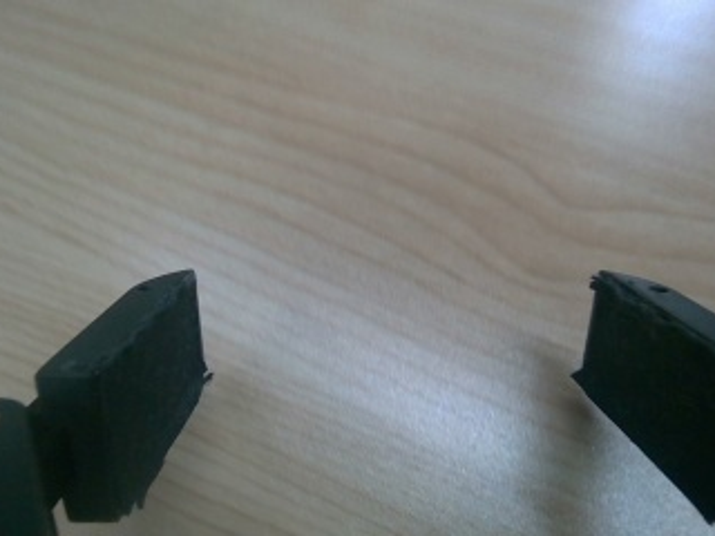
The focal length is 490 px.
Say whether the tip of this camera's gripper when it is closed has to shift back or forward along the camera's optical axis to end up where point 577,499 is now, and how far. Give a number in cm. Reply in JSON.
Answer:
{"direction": "back", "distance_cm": 1.8}

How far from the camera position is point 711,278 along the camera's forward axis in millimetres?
119

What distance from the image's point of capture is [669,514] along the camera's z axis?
0.093 metres

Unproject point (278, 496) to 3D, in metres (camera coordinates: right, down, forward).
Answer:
(-0.016, 0.046, 0.096)

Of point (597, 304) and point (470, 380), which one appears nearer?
point (597, 304)

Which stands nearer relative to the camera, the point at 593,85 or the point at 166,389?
the point at 166,389

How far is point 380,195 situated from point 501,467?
0.074 m

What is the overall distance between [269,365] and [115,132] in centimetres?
9.4

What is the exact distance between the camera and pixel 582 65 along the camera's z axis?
16.1 cm

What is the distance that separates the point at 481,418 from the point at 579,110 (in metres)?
0.102

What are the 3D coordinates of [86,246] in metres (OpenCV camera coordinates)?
(-0.073, -0.006, 0.129)

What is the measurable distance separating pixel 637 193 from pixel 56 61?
0.639ft

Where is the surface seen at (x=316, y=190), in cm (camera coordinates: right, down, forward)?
(-1.2, -2.2, 13.6)

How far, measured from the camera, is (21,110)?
0.157 m

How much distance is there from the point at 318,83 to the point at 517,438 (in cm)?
12.2

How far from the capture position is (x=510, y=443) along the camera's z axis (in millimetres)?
101

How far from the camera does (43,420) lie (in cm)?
6.1

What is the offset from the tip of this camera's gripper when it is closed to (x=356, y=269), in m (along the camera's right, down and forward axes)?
(-0.007, -0.006, 0.010)

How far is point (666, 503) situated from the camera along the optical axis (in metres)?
0.094

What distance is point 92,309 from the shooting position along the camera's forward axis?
11.9 centimetres

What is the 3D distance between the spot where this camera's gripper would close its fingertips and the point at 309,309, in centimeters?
2.0

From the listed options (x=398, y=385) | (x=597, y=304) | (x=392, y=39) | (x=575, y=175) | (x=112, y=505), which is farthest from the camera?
(x=392, y=39)

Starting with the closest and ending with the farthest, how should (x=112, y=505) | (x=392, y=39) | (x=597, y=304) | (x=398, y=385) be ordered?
1. (x=112, y=505)
2. (x=597, y=304)
3. (x=398, y=385)
4. (x=392, y=39)

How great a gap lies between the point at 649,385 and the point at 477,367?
1.52 inches

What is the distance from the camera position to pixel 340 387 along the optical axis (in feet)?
0.352

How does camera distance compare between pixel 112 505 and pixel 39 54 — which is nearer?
pixel 112 505

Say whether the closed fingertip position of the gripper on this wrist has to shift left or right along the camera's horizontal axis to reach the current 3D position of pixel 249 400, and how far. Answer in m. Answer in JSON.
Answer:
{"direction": "left", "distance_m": 0.031}
